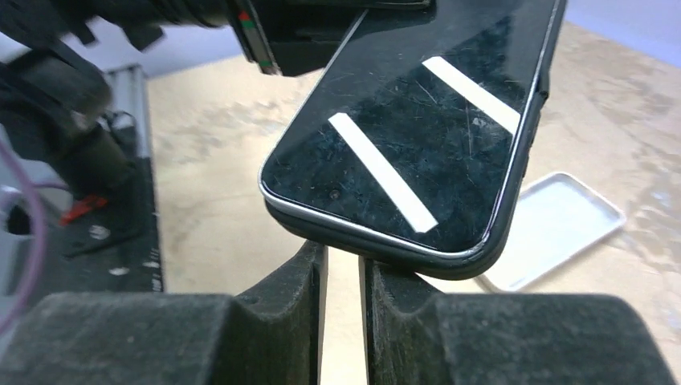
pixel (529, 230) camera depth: 31.8 cm
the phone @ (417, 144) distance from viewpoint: 10.1 cm
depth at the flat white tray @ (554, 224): 31.9 cm
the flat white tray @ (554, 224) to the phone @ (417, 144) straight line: 28.0 cm
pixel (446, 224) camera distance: 8.8 cm
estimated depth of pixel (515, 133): 9.7 cm
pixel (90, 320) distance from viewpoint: 3.3 cm
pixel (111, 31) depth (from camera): 54.4 cm
